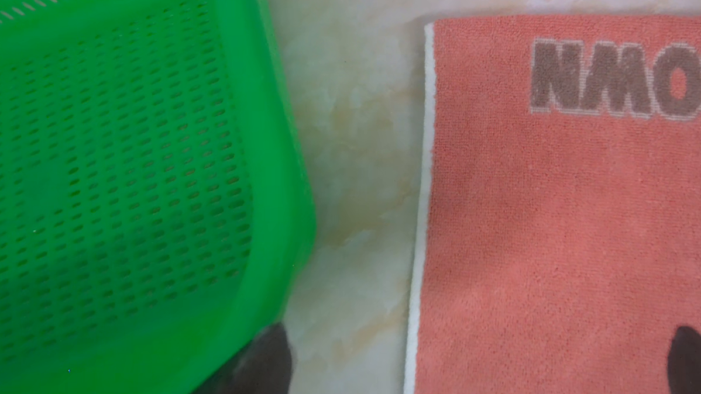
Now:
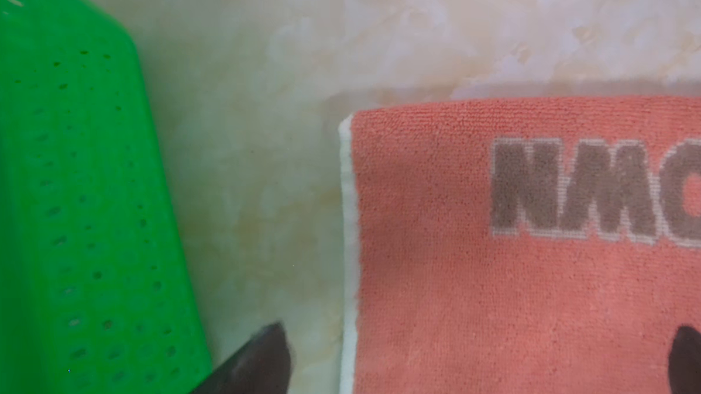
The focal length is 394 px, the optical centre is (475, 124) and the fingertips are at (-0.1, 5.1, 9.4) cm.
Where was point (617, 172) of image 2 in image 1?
[622, 65]
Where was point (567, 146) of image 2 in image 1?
[587, 46]
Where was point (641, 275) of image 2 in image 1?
[639, 139]
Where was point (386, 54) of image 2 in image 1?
out of view
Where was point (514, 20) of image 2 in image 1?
out of view
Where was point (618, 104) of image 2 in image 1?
[623, 17]
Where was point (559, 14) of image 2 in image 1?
out of view
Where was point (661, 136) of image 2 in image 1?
[654, 40]
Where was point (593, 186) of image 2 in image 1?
[605, 76]
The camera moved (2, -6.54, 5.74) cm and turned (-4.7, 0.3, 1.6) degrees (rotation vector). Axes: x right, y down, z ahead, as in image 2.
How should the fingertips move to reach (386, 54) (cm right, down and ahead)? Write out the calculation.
In image 1: out of view, so can't triangulate
Depth by eye: about 18.1 cm
Right of the camera: about -4.1 cm
Down from the camera: about -3.0 cm
From the fingertips = (right, down, depth) - fingertips = (-4.1, -3.0, 18.1) - (-0.1, 5.1, 9.4) = (-4.0, -8.1, 8.7) cm
Is that point where the fingertips would close? no
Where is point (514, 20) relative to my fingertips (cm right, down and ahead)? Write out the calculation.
In image 1: out of view, so can't triangulate
Depth by eye: about 17.8 cm
Right of the camera: about 1.8 cm
Down from the camera: about -4.4 cm
From the fingertips = (right, down, depth) - fingertips = (1.8, -4.4, 17.8) - (-0.1, 5.1, 9.4) = (1.9, -9.5, 8.4) cm
Is that point where the fingertips would close? no
